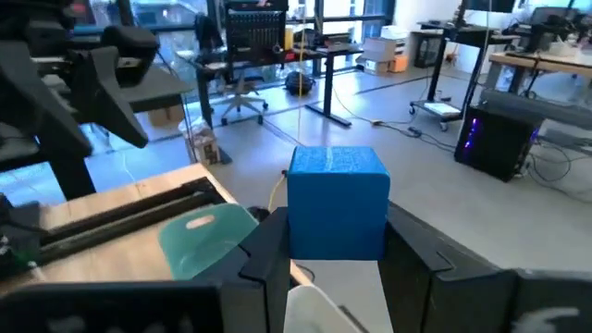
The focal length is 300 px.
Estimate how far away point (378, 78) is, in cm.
489.4
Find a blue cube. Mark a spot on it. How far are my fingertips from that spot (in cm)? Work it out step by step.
Where the fingertips would meet: at (330, 218), depth ≈ 10.9 cm
Blue cube: at (338, 175), depth ≈ 8.7 cm
Ahead = object depth − fingertip depth = 8.7 − 10.9 = -2.2 cm
Right of the fingertips ≈ 0.0 cm
Down from the fingertips ≈ -1.6 cm
Distance = √(ahead² + right² + down²) = √((-2.2)² + 0.0² + (-1.6)²) = 2.7 cm
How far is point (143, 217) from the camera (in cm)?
60.1
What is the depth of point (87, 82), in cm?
23.4
